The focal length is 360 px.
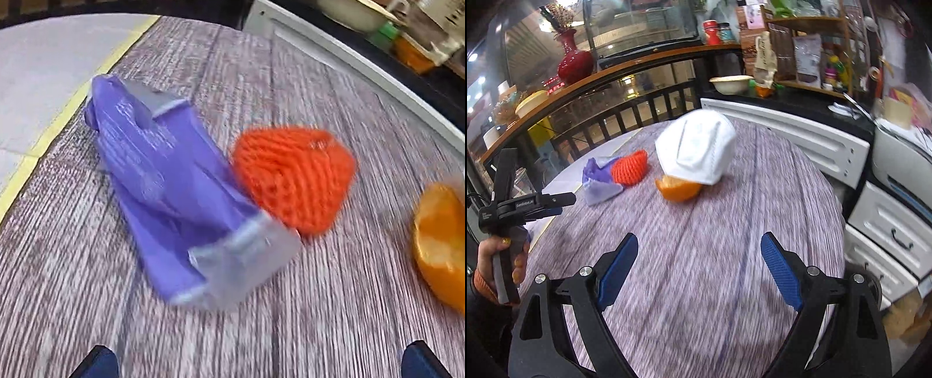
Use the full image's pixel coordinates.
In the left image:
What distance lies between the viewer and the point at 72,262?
6.63 inches

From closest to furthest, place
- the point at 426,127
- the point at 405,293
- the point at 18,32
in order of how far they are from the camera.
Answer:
the point at 405,293 < the point at 18,32 < the point at 426,127

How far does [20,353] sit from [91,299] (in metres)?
0.046

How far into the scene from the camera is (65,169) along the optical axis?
0.694 ft

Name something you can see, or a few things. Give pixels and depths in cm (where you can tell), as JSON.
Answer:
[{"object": "orange peel", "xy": [450, 257], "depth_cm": 21.1}, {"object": "red-orange foam net", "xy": [294, 182]}, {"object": "purple wrapper", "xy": [178, 193], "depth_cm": 15.5}]

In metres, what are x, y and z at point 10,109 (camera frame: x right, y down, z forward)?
(-0.174, -0.069, 0.237)

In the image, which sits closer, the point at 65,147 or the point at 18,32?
the point at 65,147

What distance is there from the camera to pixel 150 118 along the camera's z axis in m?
0.184

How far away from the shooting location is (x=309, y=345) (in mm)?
175

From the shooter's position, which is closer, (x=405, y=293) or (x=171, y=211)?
(x=171, y=211)

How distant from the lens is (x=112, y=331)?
0.150 m

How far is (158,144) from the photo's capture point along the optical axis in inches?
6.51

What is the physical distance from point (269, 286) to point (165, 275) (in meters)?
0.063

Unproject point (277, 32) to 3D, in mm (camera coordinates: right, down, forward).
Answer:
(92, -352, 732)

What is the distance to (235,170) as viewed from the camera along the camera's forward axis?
0.725 ft

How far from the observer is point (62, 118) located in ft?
0.806

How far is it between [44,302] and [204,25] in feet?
1.432

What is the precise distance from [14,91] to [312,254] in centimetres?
27.3
